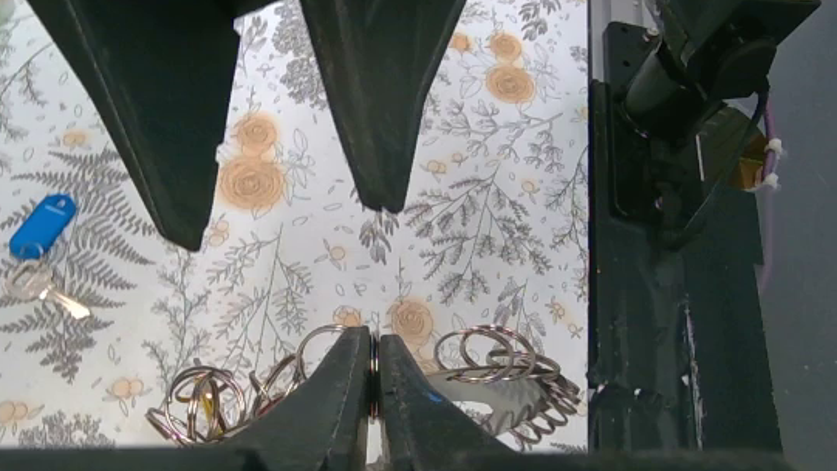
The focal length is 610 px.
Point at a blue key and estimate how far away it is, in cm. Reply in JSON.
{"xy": [53, 214], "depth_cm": 37.3}
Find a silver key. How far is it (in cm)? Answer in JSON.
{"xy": [31, 281], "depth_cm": 35.5}
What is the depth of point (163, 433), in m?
0.328
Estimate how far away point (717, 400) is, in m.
0.380
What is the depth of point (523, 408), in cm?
35.5
